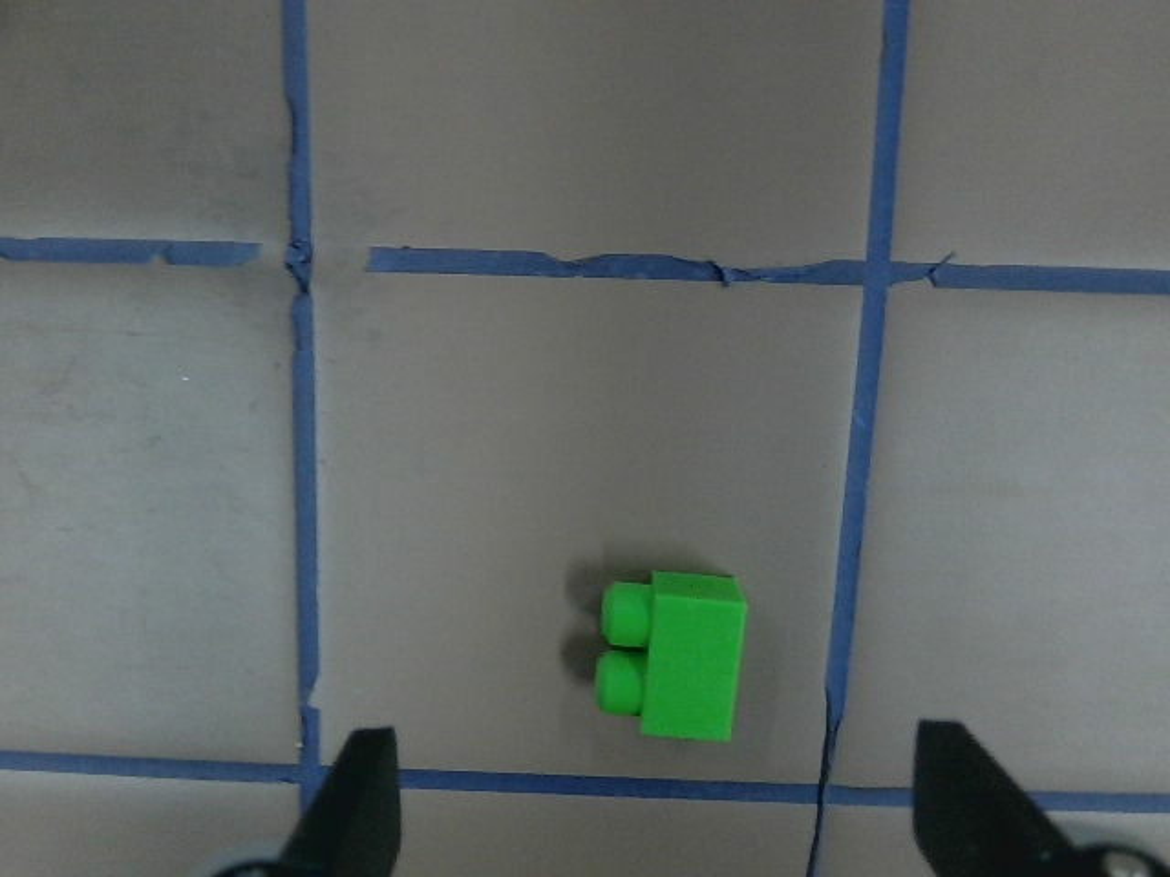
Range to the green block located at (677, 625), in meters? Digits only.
0.347

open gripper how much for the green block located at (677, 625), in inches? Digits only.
2.1

